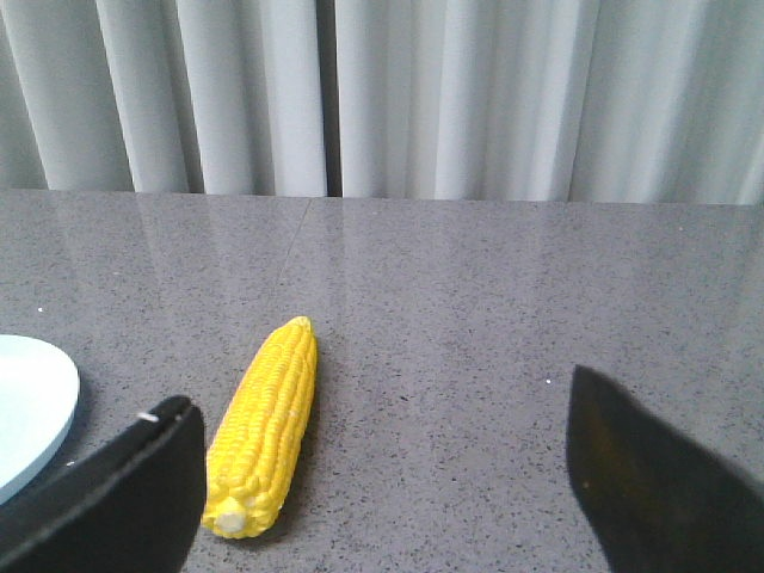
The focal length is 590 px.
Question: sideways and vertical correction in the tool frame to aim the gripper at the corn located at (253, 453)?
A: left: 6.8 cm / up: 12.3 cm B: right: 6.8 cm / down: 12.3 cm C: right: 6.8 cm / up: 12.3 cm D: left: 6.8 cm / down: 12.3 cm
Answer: D

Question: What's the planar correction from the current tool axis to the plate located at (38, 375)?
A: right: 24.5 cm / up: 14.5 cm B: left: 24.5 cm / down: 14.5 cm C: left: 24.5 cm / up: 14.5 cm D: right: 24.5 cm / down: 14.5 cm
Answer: B

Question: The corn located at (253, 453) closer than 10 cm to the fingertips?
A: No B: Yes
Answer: A

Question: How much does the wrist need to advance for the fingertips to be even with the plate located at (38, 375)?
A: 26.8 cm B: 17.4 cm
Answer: A

